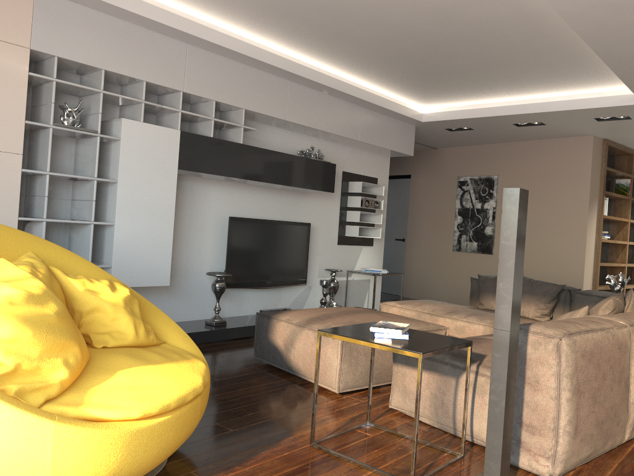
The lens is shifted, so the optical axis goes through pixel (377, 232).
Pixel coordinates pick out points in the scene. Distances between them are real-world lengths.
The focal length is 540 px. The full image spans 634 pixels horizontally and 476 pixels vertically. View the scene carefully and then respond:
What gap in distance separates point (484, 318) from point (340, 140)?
9.47 ft

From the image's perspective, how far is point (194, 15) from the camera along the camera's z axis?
14.3 feet

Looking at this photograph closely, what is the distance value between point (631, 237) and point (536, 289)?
4.72 metres

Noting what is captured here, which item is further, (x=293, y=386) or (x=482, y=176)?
(x=482, y=176)

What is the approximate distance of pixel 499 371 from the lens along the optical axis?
2.22 m

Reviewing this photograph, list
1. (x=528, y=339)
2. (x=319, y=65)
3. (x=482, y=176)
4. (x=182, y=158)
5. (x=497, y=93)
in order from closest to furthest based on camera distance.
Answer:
(x=528, y=339) < (x=182, y=158) < (x=319, y=65) < (x=497, y=93) < (x=482, y=176)

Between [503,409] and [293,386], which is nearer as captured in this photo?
[503,409]

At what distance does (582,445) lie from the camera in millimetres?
2491

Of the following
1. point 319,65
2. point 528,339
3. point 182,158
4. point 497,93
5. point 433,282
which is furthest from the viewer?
point 433,282

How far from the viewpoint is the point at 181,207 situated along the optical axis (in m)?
4.95

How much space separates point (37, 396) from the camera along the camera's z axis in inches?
69.4

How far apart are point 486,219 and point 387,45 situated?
394 cm

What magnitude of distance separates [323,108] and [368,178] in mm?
1474

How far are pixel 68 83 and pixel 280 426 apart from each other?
2784 mm

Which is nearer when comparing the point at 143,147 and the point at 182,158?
the point at 143,147

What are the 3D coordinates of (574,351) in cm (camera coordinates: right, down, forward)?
(89, 54, 245)

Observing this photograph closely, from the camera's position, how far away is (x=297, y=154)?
6000 millimetres

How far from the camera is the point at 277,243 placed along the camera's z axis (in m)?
5.72

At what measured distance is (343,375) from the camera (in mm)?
3436

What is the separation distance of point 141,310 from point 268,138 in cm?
314

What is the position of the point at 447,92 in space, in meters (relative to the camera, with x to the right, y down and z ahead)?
(0.79, -1.58, 6.13)

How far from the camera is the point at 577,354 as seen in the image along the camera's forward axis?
2469mm

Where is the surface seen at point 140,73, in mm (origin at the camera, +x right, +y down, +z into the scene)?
(-1816, -1224, 4193)
